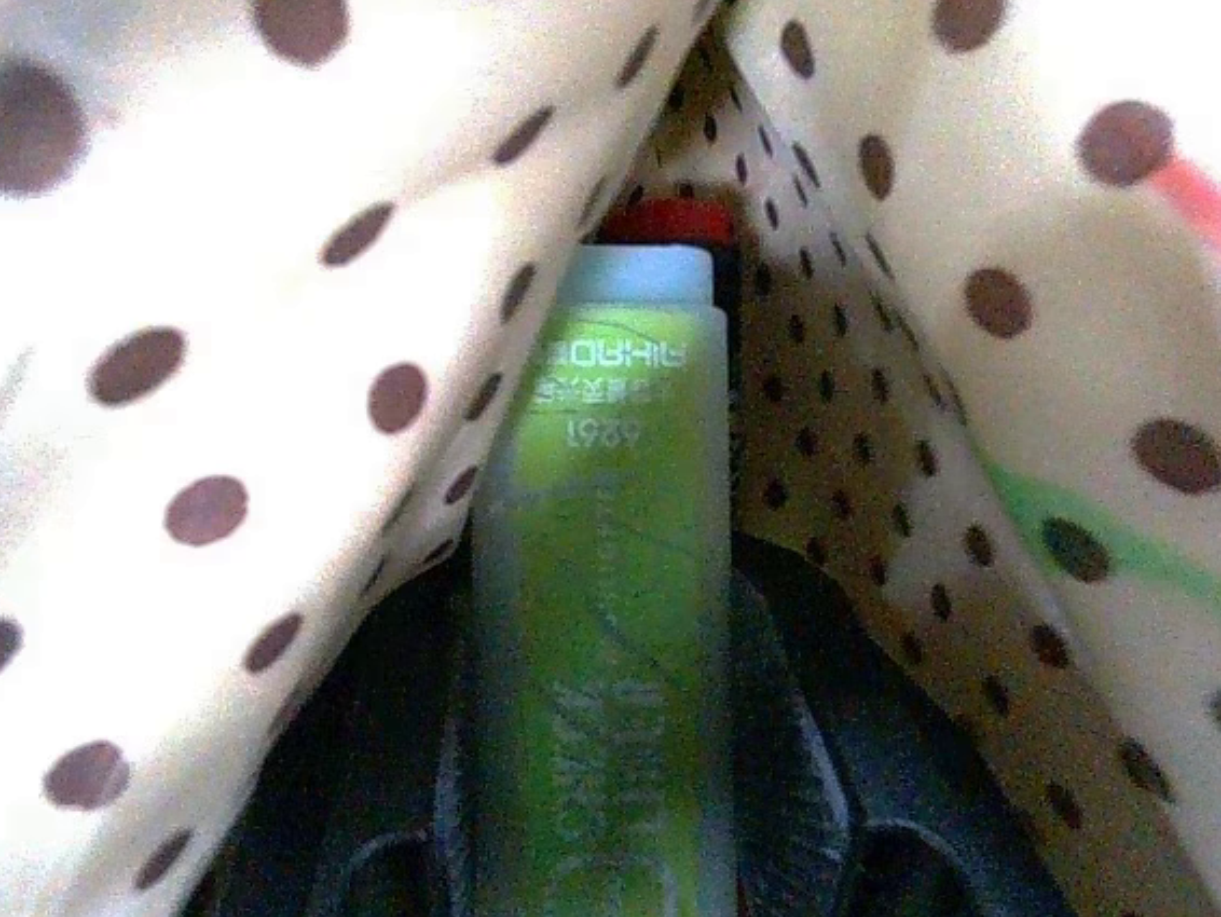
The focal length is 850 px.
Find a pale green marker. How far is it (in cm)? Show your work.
Position in the image: (602, 510)
Edge pixels: (484, 658), (721, 658)
Span in the image = 721 - 484 = 237 px
Physical span ~ 2.2 cm
Depth = focal length * physical span / span in the image = 850 * 2.2 / 237 = 7.9 cm
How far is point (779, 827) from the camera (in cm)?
6.8
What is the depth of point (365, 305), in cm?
6.0
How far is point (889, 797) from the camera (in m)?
0.06
